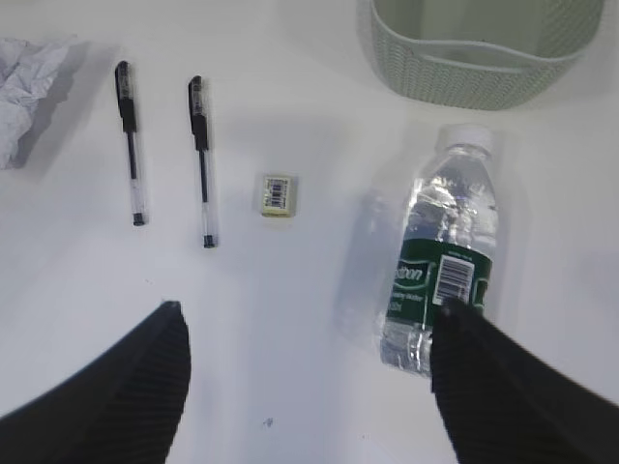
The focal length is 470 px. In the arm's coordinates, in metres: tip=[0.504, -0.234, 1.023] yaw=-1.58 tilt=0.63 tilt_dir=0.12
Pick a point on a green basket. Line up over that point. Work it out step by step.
Green basket: at (465, 53)
Where the gripper would land: (332, 311)
Gap right in the picture: about 0.090 m
Gap up in the picture: about 0.159 m
Picture right, in the arm's axes = (cos(yaw), sin(yaw)) = (cos(-1.58), sin(-1.58)) = (-0.009, -1.000)
Picture up, in the arm's axes = (-sin(yaw), cos(yaw)) = (1.000, -0.009)
Move = gap right * picture right + gap up * picture up = 0.090 * (-0.009, -1.000) + 0.159 * (1.000, -0.009) = (0.158, -0.091) m
Goal = tip + move = (0.504, -0.234) + (0.158, -0.091) = (0.662, -0.325) m
Distance to move = sqrt(0.158^2 + (-0.091)^2) = 0.182 m
Lined up to begin with (within 0.02 m)? 0.182 >= 0.02, so no
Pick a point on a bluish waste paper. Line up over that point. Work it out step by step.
Bluish waste paper: at (29, 67)
Where the gripper would land: (332, 311)
Gap right in the picture: about -0.243 m
Gap up in the picture: about 0.199 m
Picture right, in the arm's axes = (cos(yaw), sin(yaw)) = (cos(-1.58), sin(-1.58)) = (-0.009, -1.000)
Picture up, in the arm's axes = (-sin(yaw), cos(yaw)) = (1.000, -0.009)
Move = gap right * picture right + gap up * picture up = -0.243 * (-0.009, -1.000) + 0.199 * (1.000, -0.009) = (0.201, 0.241) m
Goal = tip + move = (0.504, -0.234) + (0.201, 0.241) = (0.705, 0.007) m
Distance to move = sqrt(0.201^2 + 0.241^2) = 0.314 m
Lined up to begin with (within 0.02 m)? 0.314 >= 0.02, so no
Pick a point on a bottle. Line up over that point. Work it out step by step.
Bottle: at (452, 224)
Where the gripper would land: (332, 311)
Gap right in the picture: about 0.081 m
Gap up in the picture: about 0.054 m
Picture right, in the arm's axes = (cos(yaw), sin(yaw)) = (cos(-1.58), sin(-1.58)) = (-0.009, -1.000)
Picture up, in the arm's axes = (-sin(yaw), cos(yaw)) = (1.000, -0.009)
Move = gap right * picture right + gap up * picture up = 0.081 * (-0.009, -1.000) + 0.054 * (1.000, -0.009) = (0.053, -0.081) m
Goal = tip + move = (0.504, -0.234) + (0.053, -0.081) = (0.557, -0.315) m
Distance to move = sqrt(0.053^2 + (-0.081)^2) = 0.097 m
Lined up to begin with (within 0.02 m)? 0.097 >= 0.02, so no
